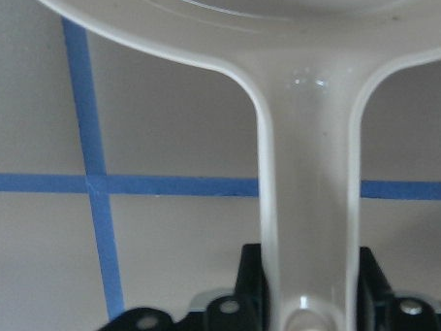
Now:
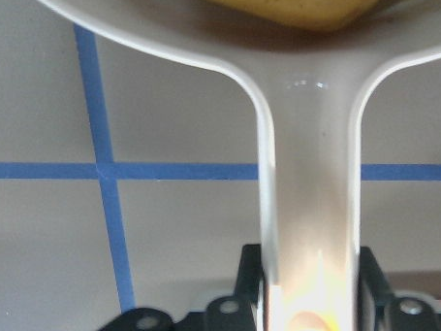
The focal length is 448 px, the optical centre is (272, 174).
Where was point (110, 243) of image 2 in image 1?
[101, 265]
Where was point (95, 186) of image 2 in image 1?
[85, 202]
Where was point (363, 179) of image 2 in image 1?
[394, 196]
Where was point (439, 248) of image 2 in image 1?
out of view
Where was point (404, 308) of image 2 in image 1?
on the gripper
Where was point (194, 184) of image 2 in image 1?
[198, 201]
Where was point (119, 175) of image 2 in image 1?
[112, 189]
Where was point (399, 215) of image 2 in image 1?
[430, 238]
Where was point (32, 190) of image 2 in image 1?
[12, 205]
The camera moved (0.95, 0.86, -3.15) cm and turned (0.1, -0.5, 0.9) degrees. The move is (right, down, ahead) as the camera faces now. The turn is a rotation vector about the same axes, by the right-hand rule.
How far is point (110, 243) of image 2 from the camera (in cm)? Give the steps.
In image 1: (101, 265)
Lens distortion: small
Corrected for the turn = (101, 265) rotated by (-0.1, 0.5, -0.9) degrees = (107, 268)
Shift in y = 268 - 243 = 25 px
Pixels from centre = 268 - 174 = 94 px
Depth = (focal length * move down - pixels from centre * move ahead) / shift = (448 * 0.86 - 94 * (-3.15)) / 25 = (385.28 - (-296.1)) / 25 = 681.38 / 25 = 27.3 cm
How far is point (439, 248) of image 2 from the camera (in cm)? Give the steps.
In image 1: out of view, so can't triangulate
Depth: about 26.7 cm
